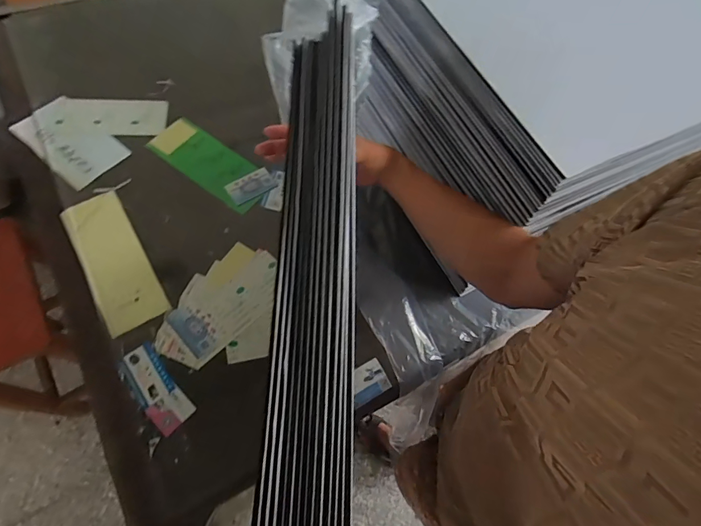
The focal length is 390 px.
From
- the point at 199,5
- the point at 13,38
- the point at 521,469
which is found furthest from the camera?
the point at 199,5

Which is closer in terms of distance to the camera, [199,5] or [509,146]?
[509,146]

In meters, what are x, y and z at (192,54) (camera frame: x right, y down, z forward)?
(-0.440, -0.577, 1.069)

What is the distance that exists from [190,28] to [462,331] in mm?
1015

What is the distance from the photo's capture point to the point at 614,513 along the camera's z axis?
0.676 feet

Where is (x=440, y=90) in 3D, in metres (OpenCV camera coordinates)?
(0.122, -0.233, 0.523)

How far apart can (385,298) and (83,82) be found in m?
0.946

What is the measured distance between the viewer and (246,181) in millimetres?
759

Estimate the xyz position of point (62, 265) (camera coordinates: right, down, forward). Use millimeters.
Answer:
(-482, 4, 645)

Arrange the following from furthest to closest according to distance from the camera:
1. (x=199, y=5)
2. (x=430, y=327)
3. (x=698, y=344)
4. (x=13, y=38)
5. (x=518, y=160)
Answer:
(x=199, y=5)
(x=13, y=38)
(x=430, y=327)
(x=518, y=160)
(x=698, y=344)

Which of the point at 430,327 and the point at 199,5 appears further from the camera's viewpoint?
the point at 199,5

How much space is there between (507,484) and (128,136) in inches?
33.65

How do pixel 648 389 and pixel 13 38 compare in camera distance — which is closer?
pixel 648 389

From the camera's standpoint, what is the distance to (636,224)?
10.73 inches

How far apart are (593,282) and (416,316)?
1.273 ft

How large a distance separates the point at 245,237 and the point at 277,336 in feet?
1.665

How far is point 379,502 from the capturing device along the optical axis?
123.4 cm

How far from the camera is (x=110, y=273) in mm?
653

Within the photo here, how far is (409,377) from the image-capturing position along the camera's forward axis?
0.631 metres

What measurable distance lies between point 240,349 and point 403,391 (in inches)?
11.04

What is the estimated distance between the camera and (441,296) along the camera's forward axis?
2.297 ft

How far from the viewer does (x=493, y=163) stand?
48.2 centimetres

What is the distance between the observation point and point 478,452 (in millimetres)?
360
